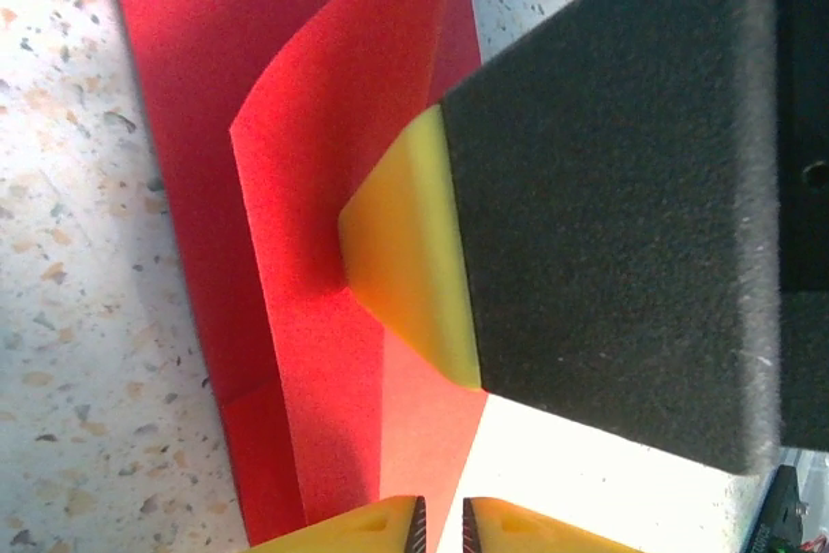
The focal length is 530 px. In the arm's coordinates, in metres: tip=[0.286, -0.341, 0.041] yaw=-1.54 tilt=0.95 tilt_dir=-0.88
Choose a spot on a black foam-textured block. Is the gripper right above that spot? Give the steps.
Black foam-textured block: at (615, 231)
Spot straight below the gripper: (345, 492)
Offset right in the image ≈ -0.015 m (measured in the arm's xy plane; from this camera angle, the point appears right of the landing spot)
Offset up in the image ≈ 0.043 m
Image right, in the arm's axes = (cos(yaw), sin(yaw)) = (cos(-1.54), sin(-1.54)) = (0.031, -1.000)
Image up, in the arm's axes = (-sin(yaw), cos(yaw)) = (1.000, 0.031)
Move = offset right · image right + offset up · image up = -0.015 · (0.031, -1.000) + 0.043 · (1.000, 0.031) = (0.043, 0.016) m
Goal = tip + move = (0.286, -0.341) + (0.043, 0.016) = (0.329, -0.325) m
Distance to move = √(0.043² + 0.016²) = 0.046 m
Lined up (within 0.02 m)? 0.046 ≥ 0.02, so no
